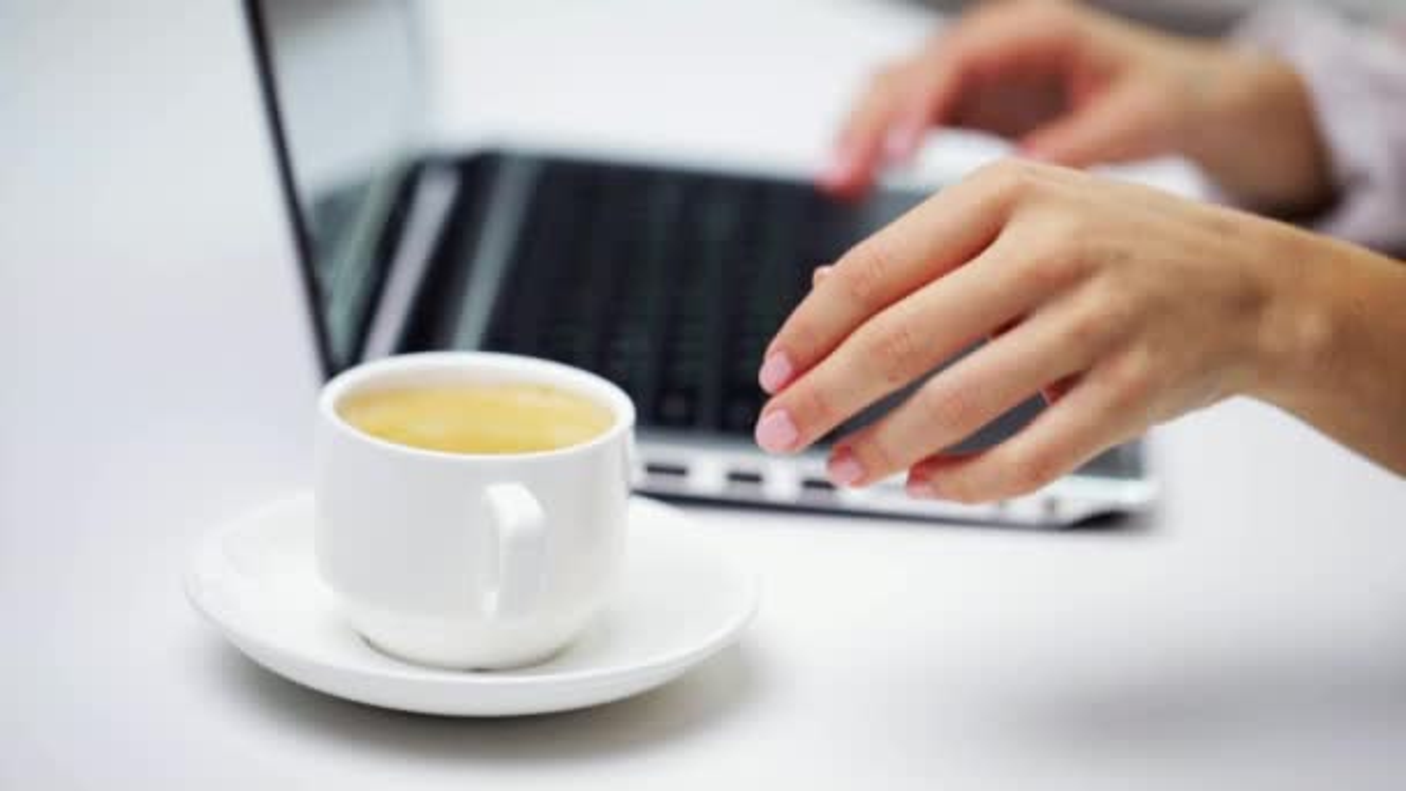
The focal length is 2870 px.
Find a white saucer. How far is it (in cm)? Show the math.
Location: (583, 674)
Edges: (190, 600), (741, 627)
Size in pixels = √((741 - 190)² + (627 - 600)²) = 552 px
True size ≈ 14.6 cm
Distance from the camera = focal length · true size / size in pixels = 2870 · 14.6 / 552 = 75.9 cm
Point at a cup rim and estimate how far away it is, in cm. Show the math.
Location: (475, 361)
Edges: (320, 394), (634, 410)
Size in pixels = √((634 - 320)² + (410 - 394)²) = 314 px
True size ≈ 8.3 cm
Distance from the camera = focal length · true size / size in pixels = 2870 · 8.3 / 314 = 75.9 cm
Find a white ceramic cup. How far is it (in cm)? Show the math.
Location: (470, 523)
Edges: (317, 509), (623, 535)
Size in pixels = √((623 - 317)² + (535 - 509)²) = 307 px
True size ≈ 7.7 cm
Distance from the camera = focal length · true size / size in pixels = 2870 · 7.7 / 307 = 72.0 cm
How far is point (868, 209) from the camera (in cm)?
115.6
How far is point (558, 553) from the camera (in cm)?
72.2
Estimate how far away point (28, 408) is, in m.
0.91
